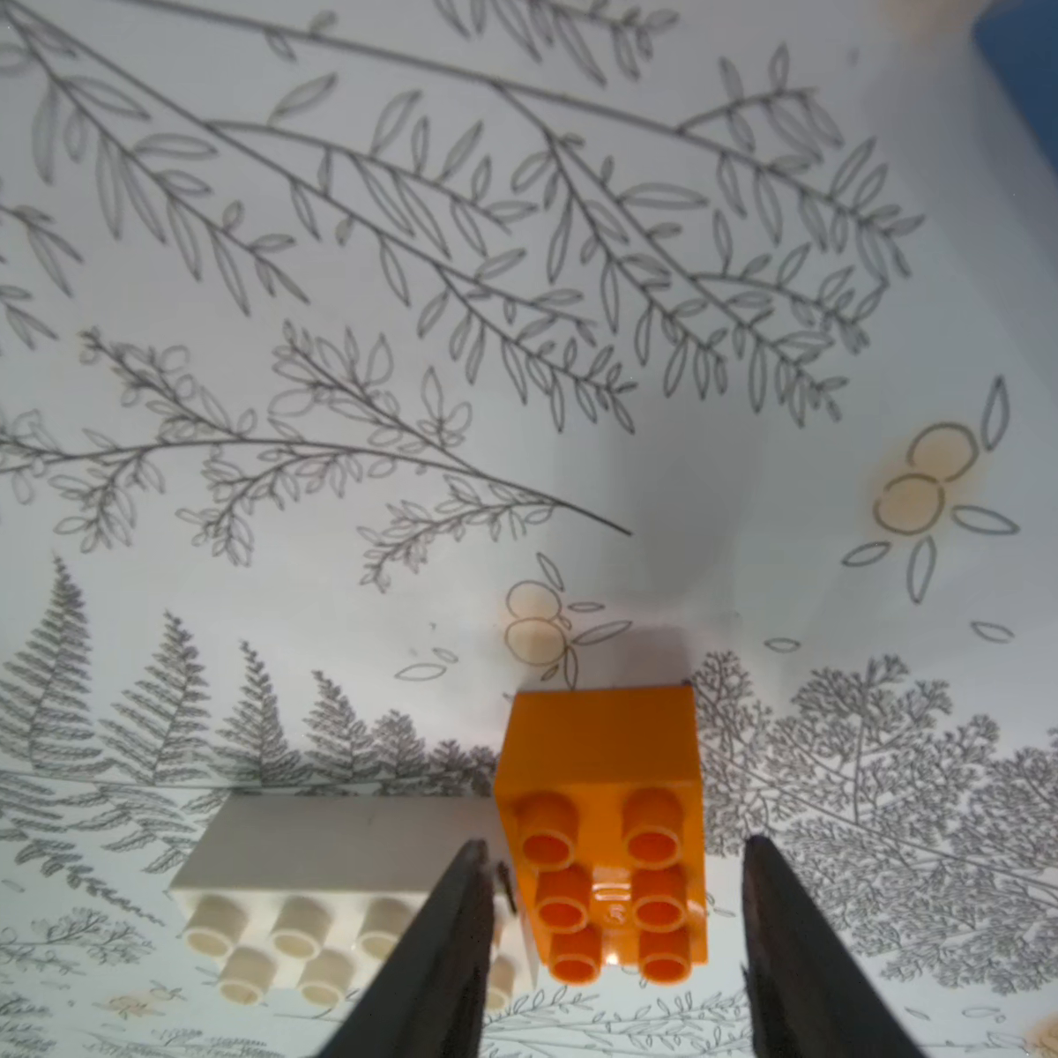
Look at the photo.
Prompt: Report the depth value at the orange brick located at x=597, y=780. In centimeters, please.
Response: 8.9

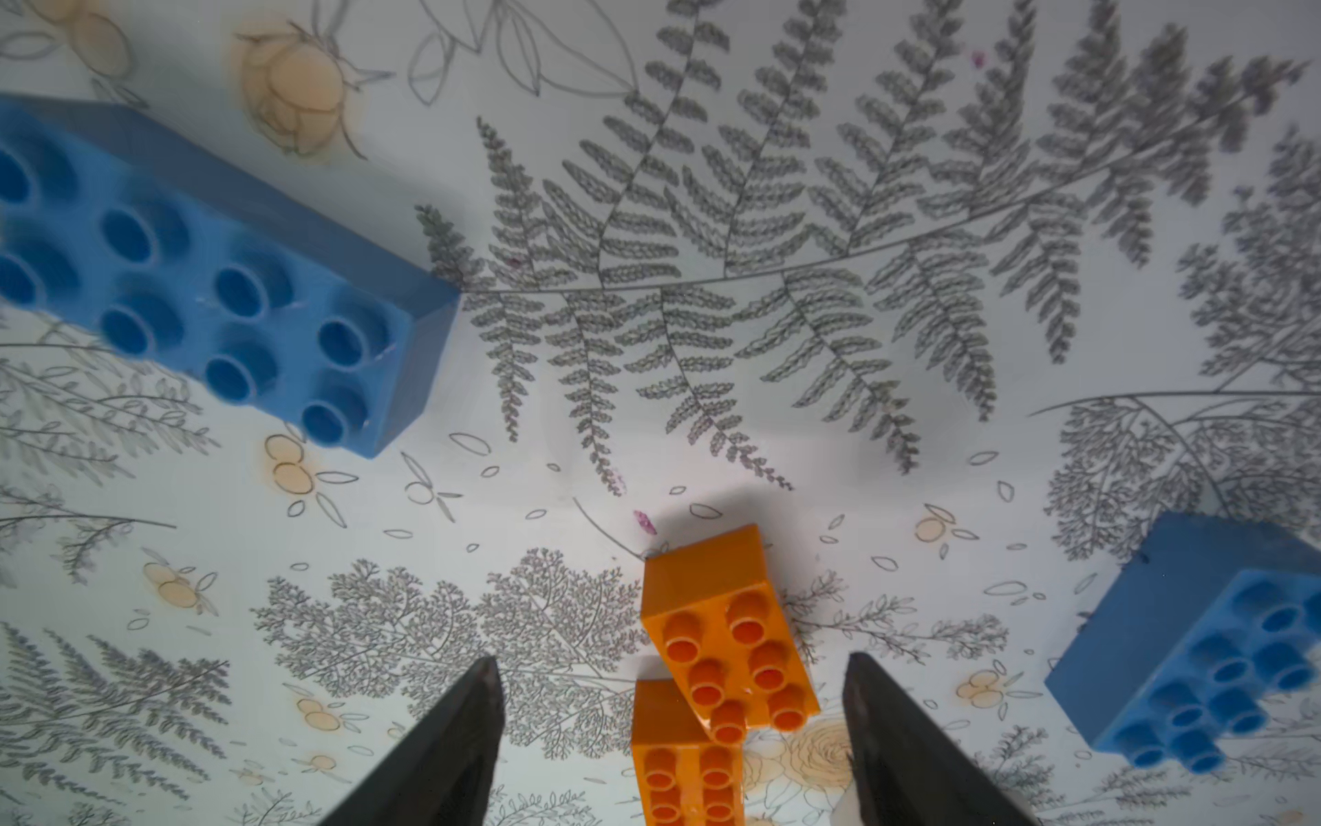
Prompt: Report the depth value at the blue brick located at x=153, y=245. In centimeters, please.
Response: 6.9

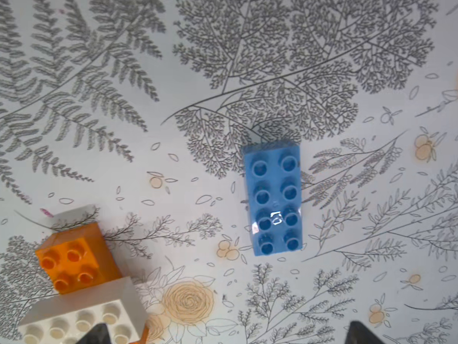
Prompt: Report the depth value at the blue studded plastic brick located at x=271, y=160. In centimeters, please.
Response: 14.2

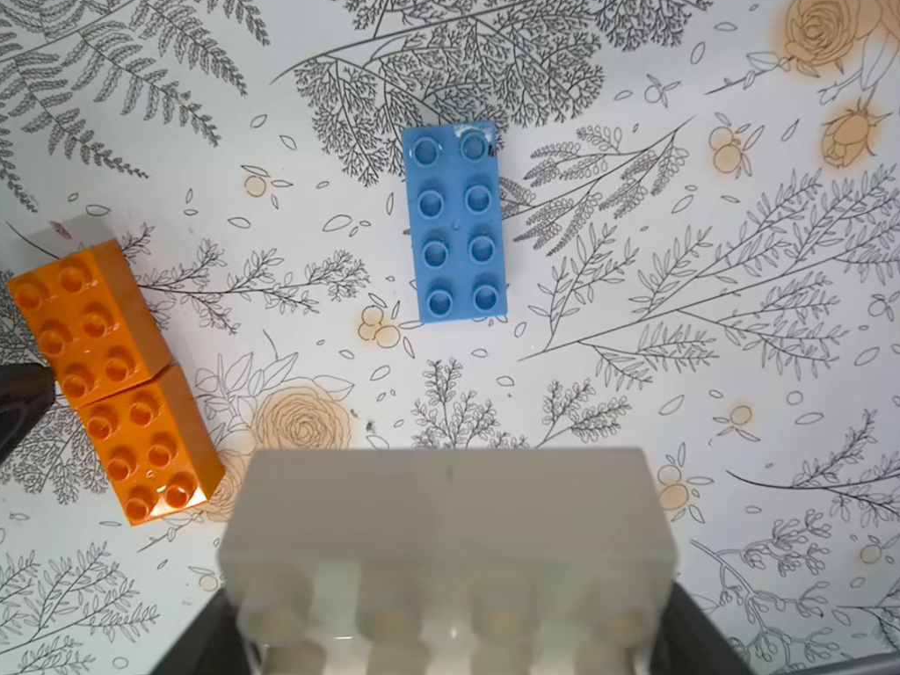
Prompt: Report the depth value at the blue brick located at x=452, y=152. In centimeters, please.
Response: 19.6

